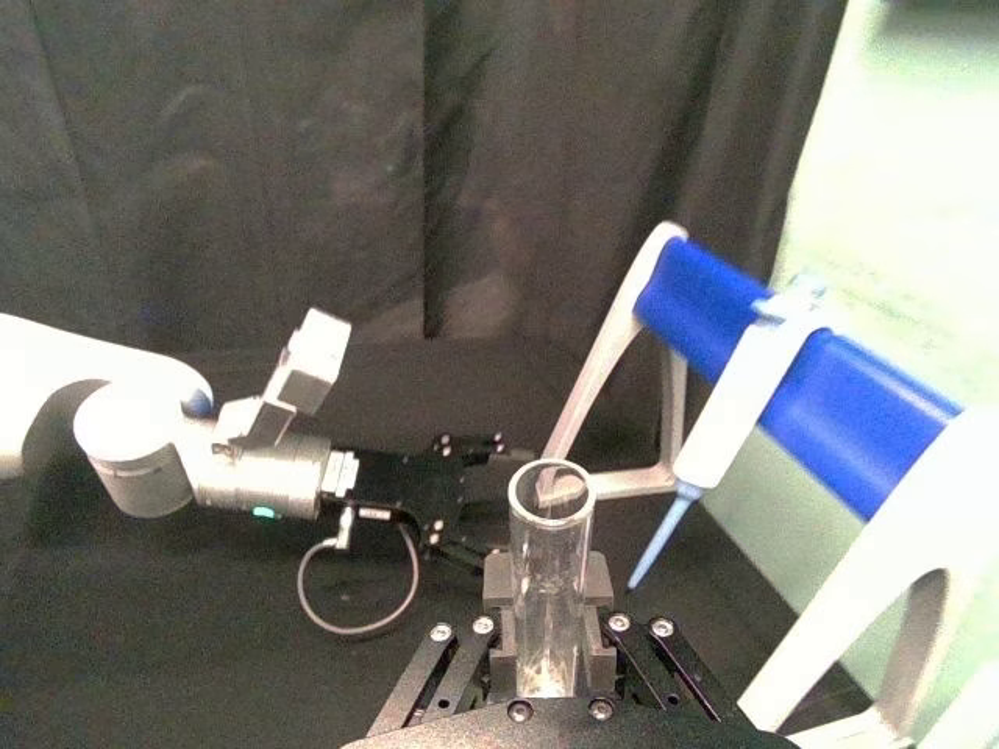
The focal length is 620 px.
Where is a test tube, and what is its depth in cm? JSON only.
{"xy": [553, 498], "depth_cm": 15.6}
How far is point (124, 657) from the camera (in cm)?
41.6
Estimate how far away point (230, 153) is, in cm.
67.5
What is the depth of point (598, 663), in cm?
15.4
